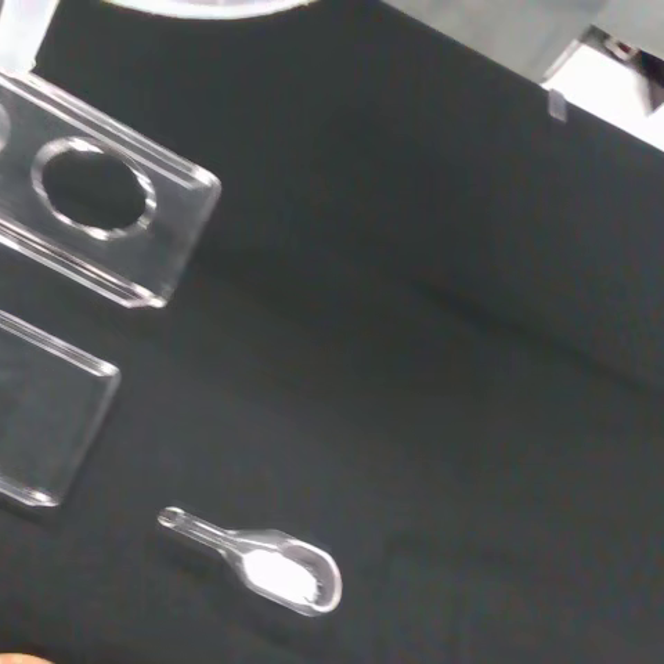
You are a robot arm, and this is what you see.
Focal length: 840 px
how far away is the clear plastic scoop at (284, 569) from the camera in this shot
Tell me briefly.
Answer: About 48.2 cm from the camera.
